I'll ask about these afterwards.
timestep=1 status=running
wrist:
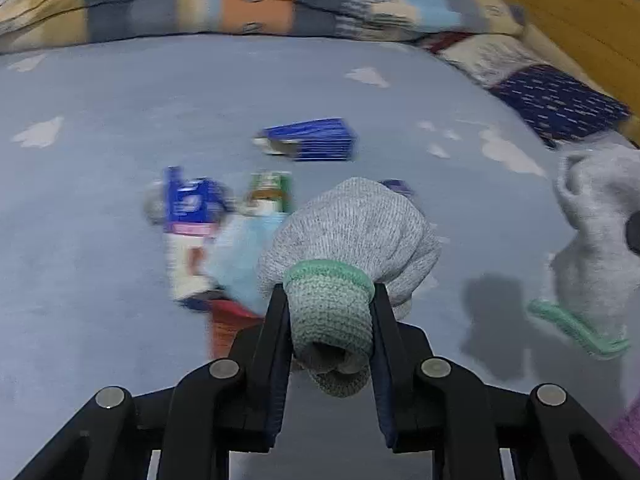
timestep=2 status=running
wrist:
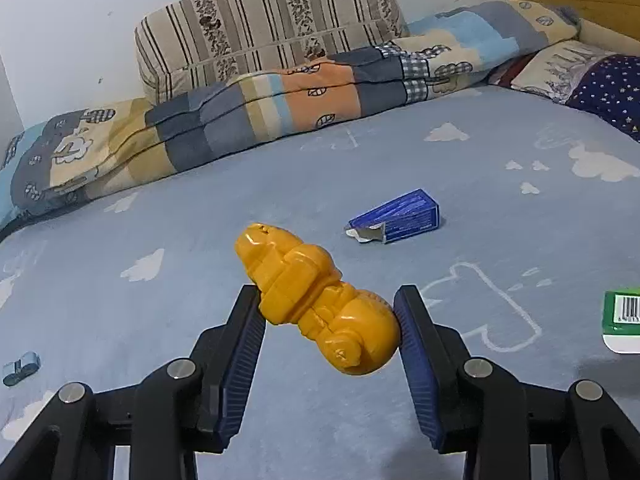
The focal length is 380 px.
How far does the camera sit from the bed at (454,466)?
20.2 centimetres
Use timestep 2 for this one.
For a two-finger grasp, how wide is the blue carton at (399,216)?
4.8 centimetres
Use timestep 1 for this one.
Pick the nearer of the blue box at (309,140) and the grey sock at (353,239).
The grey sock
